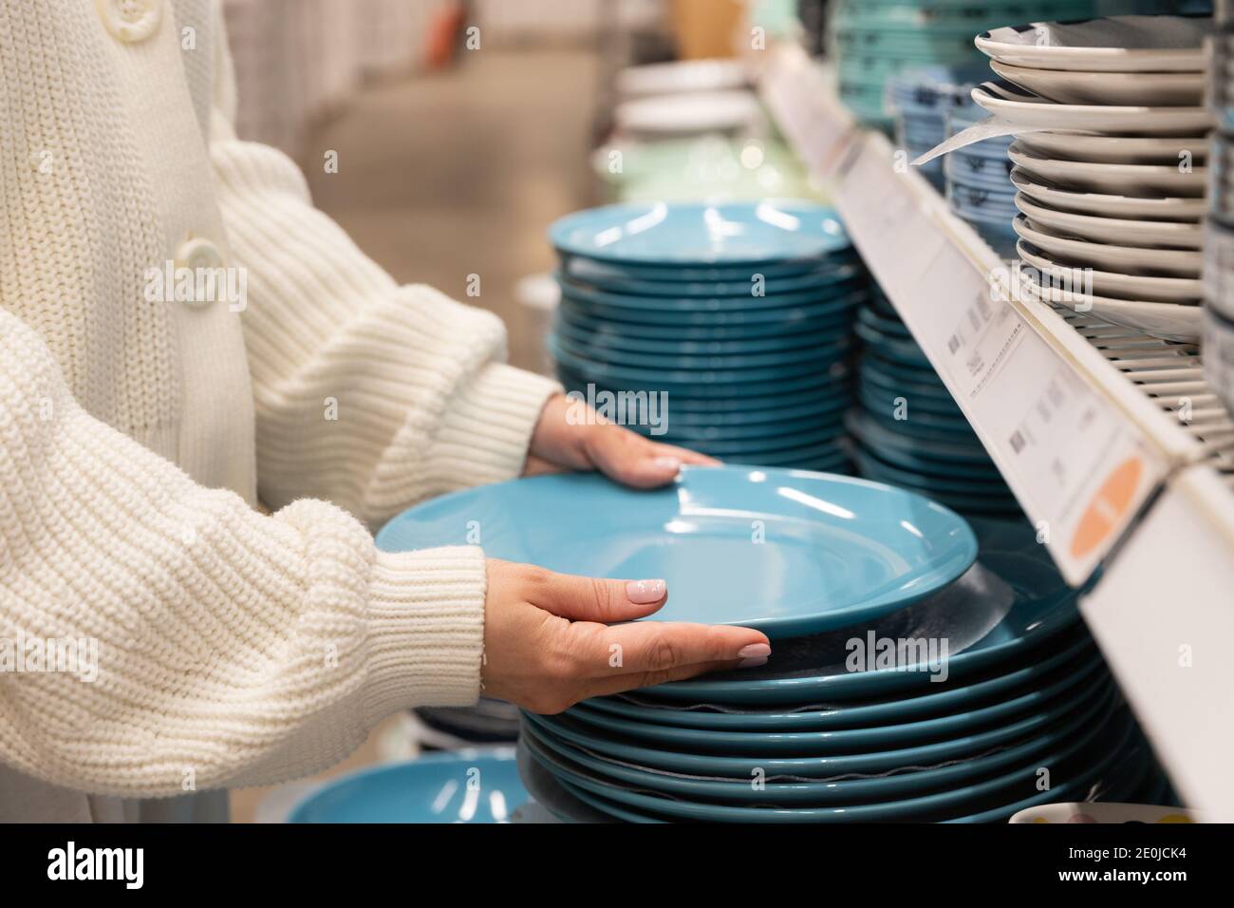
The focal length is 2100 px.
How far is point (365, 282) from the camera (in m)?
1.292
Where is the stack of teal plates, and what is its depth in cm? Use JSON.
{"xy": [870, 719], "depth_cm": 96.0}
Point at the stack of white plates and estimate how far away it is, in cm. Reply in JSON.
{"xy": [1109, 162], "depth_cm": 89.0}
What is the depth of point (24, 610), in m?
0.930
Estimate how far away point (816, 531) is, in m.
1.151
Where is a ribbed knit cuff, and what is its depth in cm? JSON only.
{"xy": [424, 629], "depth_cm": 99.2}
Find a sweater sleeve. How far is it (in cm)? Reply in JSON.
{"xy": [359, 356], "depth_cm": 126.0}
